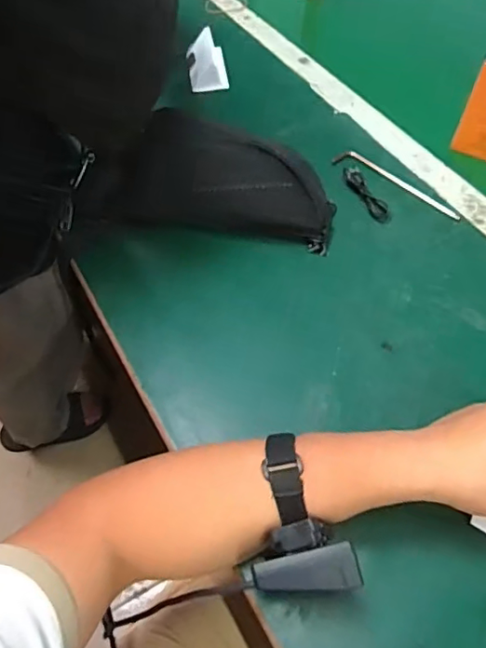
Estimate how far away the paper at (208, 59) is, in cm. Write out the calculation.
Edge pixels: (203, 27), (215, 91)
Real span: about 9.1 cm
Apparent span = sqrt((215 - 203)^2 + (91 - 27)^2) = 65 px
Focal length: about 540 px
Distance from the camera = focal length * real span / apparent span = 540 * 9.1 / 65 = 75.6 cm
